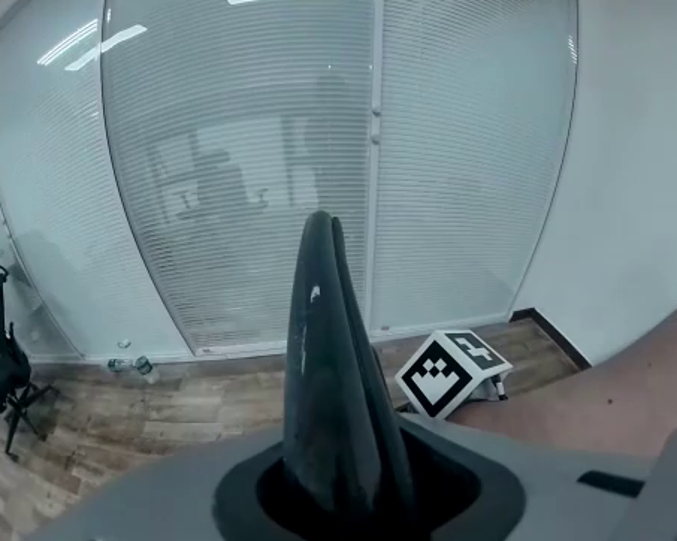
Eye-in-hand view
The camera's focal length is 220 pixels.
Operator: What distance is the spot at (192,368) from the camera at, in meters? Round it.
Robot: 1.24 m, roughly.
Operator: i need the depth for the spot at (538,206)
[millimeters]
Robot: 1045 mm, roughly.
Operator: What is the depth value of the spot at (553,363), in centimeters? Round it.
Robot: The spot at (553,363) sits about 106 cm away.
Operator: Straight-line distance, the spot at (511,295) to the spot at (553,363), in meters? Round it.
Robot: Roughly 0.58 m in a straight line.
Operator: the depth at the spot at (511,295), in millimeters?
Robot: Depth: 1356 mm.
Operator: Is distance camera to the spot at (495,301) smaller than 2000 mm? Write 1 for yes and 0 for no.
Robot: 1
